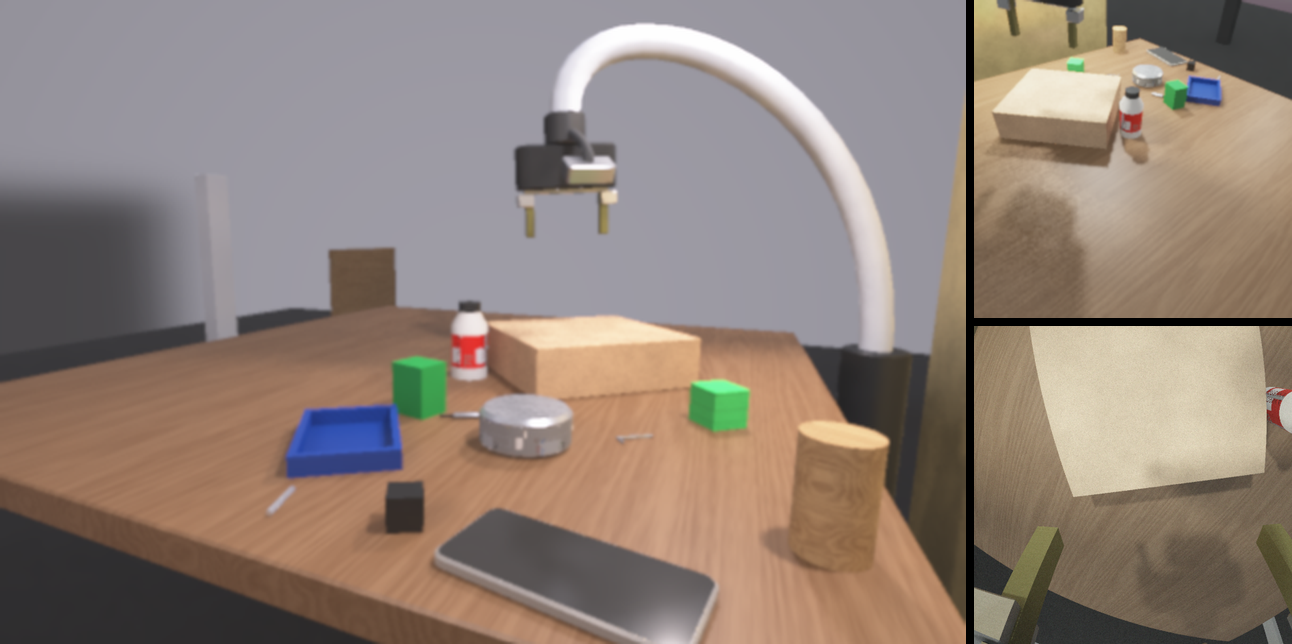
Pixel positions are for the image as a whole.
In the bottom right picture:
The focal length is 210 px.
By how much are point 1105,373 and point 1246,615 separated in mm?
664

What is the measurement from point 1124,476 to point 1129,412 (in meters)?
0.068

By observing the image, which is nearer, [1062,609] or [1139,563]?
[1139,563]

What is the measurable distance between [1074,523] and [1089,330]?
286 mm

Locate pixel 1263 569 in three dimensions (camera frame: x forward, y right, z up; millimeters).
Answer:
(363, 275, -184)

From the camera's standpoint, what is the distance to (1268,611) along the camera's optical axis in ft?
1.497

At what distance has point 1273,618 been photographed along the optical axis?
1.203 meters

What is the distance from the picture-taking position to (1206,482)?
0.283 metres

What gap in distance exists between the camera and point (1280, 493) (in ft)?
0.908

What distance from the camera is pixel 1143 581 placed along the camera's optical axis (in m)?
0.402

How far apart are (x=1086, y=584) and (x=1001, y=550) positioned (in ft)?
0.724

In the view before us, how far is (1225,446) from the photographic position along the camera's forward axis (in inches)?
7.64

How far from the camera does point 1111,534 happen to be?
0.347 m

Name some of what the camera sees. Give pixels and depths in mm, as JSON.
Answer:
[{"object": "box", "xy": [1153, 400], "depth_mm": 182}]

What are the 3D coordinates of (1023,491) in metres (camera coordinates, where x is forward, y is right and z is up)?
(0.327, -0.189, -0.012)

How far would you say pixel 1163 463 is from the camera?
210mm

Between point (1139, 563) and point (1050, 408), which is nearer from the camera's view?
point (1050, 408)
